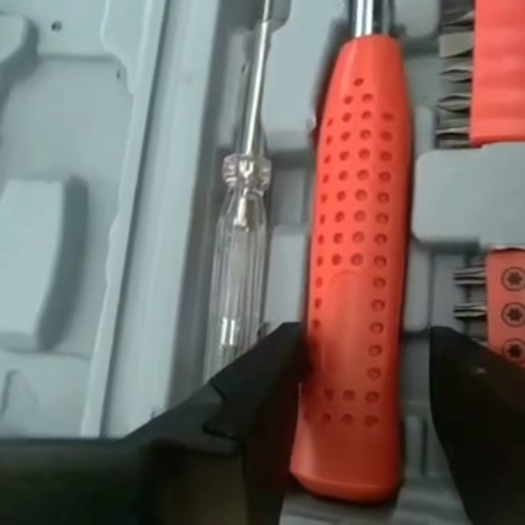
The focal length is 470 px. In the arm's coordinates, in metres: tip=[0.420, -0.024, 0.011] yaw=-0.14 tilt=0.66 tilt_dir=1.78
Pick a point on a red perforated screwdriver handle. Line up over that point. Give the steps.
Red perforated screwdriver handle: pixel (347, 451)
Where the gripper would land: (371, 349)
Offset right in the picture ≈ -0.003 m
Offset up in the picture ≈ -0.022 m
Picture right, in the arm's axes = (cos(yaw), sin(yaw)) = (cos(-0.14), sin(-0.14)) = (0.990, -0.140)
Picture up, in the arm's axes = (-sin(yaw), cos(yaw)) = (0.140, 0.990)
Move = offset right * picture right + offset up * picture up = -0.003 * (0.990, -0.140) + (-0.022) * (0.140, 0.990) = (-0.006, -0.021) m
Target = tip + move = (0.420, -0.024) + (-0.006, -0.021) = (0.414, -0.045) m
Distance to move = sqrt((-0.006)^2 + (-0.021)^2) = 0.022 m
Lined up before the move (within 0.02 m)? 0.022 >= 0.02, so no
